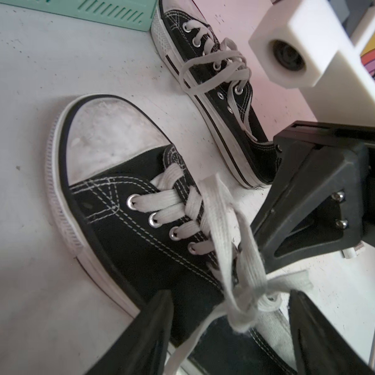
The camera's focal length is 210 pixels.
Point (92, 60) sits 204mm from the camera.
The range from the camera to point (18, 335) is 126mm.
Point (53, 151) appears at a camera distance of 139mm.
